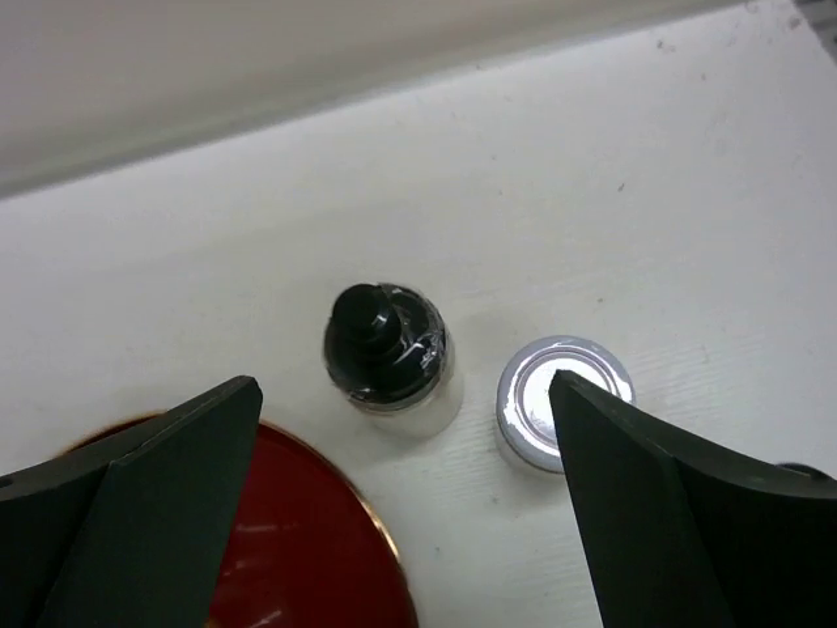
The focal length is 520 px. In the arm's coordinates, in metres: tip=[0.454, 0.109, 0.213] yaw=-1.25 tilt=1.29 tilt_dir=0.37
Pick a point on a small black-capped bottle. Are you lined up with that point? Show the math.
Small black-capped bottle: at (387, 339)
Spot straight below the gripper: (461, 469)
Error right in the picture ≈ -0.018 m
Error up in the picture ≈ 0.037 m
Picture right, in the arm's axes = (cos(yaw), sin(yaw)) = (cos(-1.25), sin(-1.25)) = (0.315, -0.949)
Picture up, in the arm's axes = (-sin(yaw), cos(yaw)) = (0.949, 0.315)
Move = error right * picture right + error up * picture up = -0.018 * (0.315, -0.949) + 0.037 * (0.949, 0.315) = (0.029, 0.029) m
New position = tip + move = (0.454, 0.109) + (0.029, 0.029) = (0.483, 0.138) m
Length of the move = sqrt(0.029^2 + 0.029^2) = 0.041 m
Lined up (within 0.02 m)? 0.041 >= 0.02, so no
